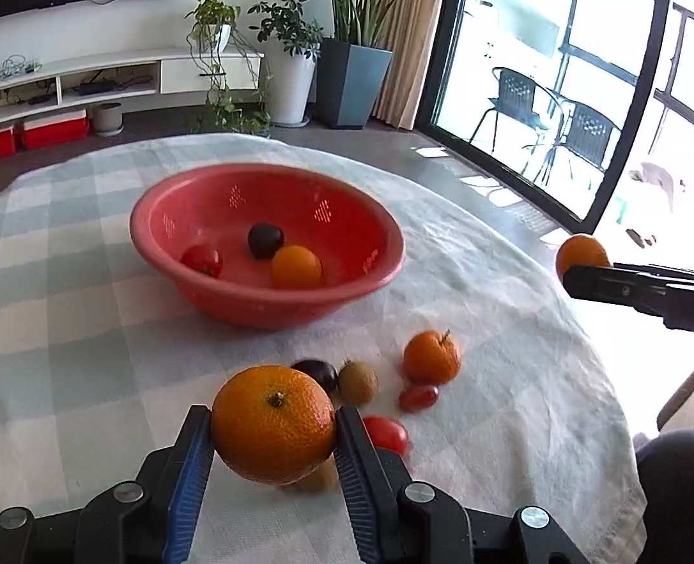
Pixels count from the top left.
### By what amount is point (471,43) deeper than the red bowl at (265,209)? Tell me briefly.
Close to 2030 mm.

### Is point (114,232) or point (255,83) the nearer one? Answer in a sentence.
Point (114,232) is closest.

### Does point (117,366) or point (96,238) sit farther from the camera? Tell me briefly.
Probably point (96,238).

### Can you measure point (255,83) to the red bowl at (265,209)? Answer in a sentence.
My estimate is 1830 mm.

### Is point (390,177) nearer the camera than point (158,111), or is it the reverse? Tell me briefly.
Closer: point (390,177)

